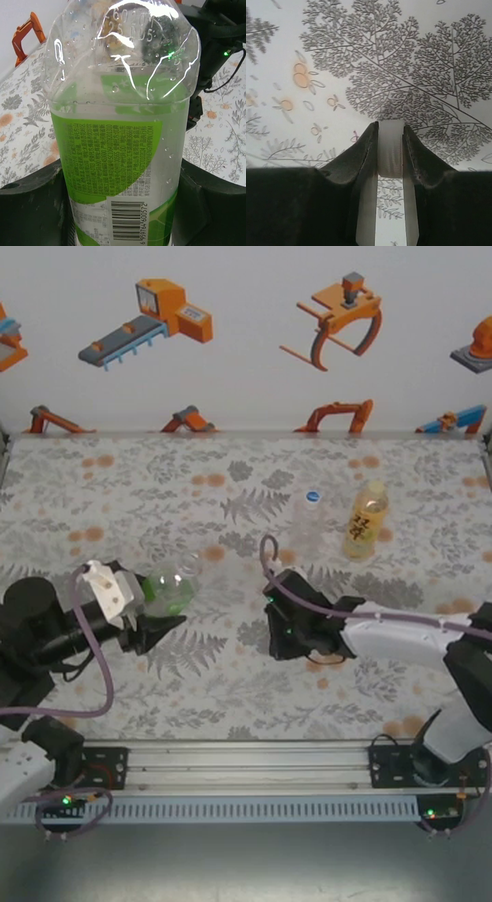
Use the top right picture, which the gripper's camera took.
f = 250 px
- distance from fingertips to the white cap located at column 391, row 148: 1.8 cm
